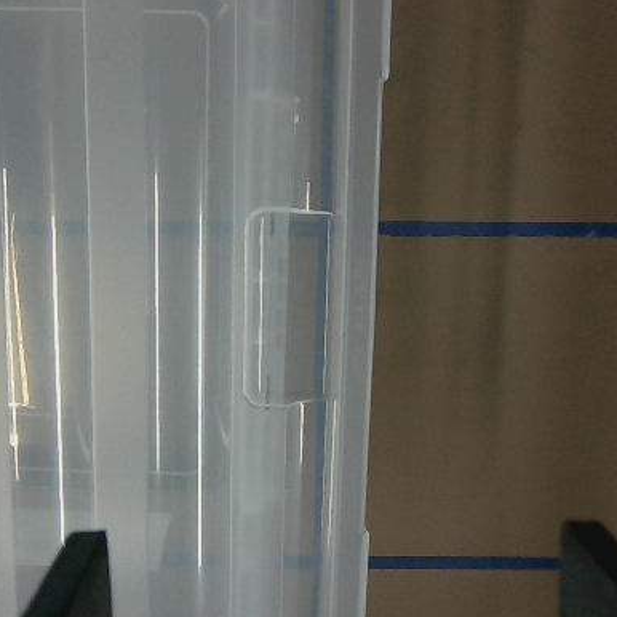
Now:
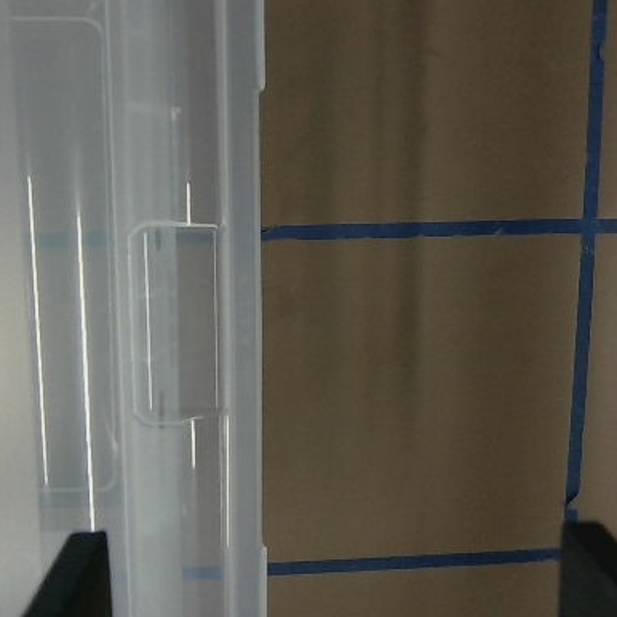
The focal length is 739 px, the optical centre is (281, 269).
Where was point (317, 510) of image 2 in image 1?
[406, 501]
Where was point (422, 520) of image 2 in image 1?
[509, 515]
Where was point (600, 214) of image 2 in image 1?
out of view
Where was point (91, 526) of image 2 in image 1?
[196, 505]
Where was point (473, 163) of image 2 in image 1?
[574, 164]
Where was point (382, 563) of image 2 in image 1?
[468, 557]
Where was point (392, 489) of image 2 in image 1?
[481, 484]
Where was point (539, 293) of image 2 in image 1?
out of view
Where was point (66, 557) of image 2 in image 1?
on the gripper
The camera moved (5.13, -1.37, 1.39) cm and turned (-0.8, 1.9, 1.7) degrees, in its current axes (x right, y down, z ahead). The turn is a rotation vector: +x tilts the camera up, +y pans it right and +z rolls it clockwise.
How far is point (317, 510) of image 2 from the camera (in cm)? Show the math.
In image 1: (406, 501)
Lens distortion: small
With the camera's turn undone = (406, 501) rotated by (0.8, -1.9, -1.7) degrees = (387, 485)
Shift in x = 387 - 317 = 70 px
Pixels from centre = 387 - 281 = 106 px
Depth = (focal length * move right - pixels from centre * move ahead) / shift = (739 * 5.13 - 106 * 1.39) / 70 = (3791.07 - 147.34) / 70 = 3643.73 / 70 = 52.1 cm
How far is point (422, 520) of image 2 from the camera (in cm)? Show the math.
In image 1: (509, 515)
Lens distortion: small
With the camera's turn undone = (509, 515) rotated by (0.8, -1.9, -1.7) degrees = (488, 495)
Shift in x = 488 - 422 = 66 px
Pixels from centre = 488 - 281 = 207 px
Depth = (focal length * move right - pixels from centre * move ahead) / shift = (739 * 5.13 - 207 * 1.39) / 66 = (3791.07 - 287.73) / 66 = 3503.34 / 66 = 53.1 cm
